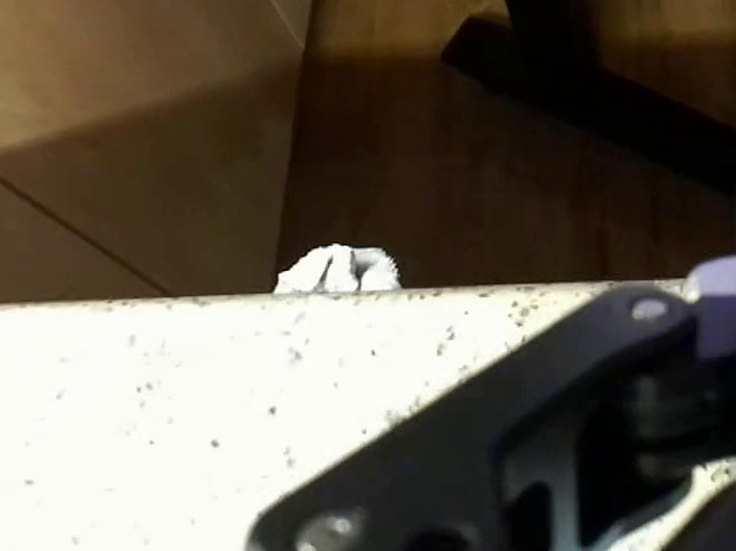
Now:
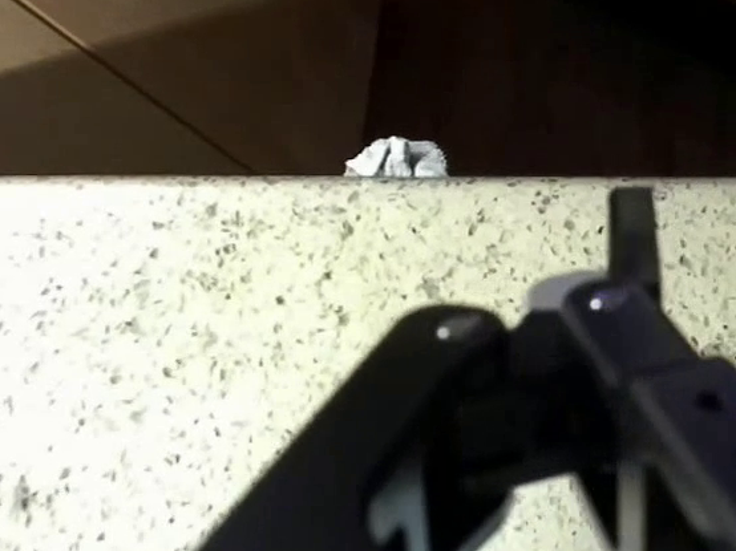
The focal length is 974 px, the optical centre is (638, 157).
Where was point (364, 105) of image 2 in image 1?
[280, 213]
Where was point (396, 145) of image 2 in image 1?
[340, 254]
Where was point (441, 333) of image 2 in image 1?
on the gripper
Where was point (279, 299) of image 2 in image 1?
[215, 442]
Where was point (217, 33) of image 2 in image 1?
[120, 139]
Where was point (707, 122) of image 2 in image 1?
[640, 215]
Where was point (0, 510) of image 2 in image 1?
out of view
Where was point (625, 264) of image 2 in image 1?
on the gripper
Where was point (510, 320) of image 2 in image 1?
hidden
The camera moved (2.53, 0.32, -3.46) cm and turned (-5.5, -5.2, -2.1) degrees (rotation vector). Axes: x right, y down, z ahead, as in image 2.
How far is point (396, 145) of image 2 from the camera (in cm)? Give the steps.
In image 1: (340, 254)
Lens distortion: small
With the camera's turn undone = (340, 254) rotated by (5.5, 5.2, 2.1) degrees = (434, 150)
Disparity in x = 434 - 396 = 38 px
Pixels from centre = 434 - 638 = -204 px
Depth = (focal length * move right - pixels from centre * move ahead) / disparity = (974 * 2.53 - (-204) * (-3.46)) / 38 = (2464.22 - 705.84) / 38 = 1758.38 / 38 = 46.3 cm
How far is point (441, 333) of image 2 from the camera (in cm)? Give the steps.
In image 1: it moves with the camera, so can't triangulate
Estimated depth ≈ 11.5 cm
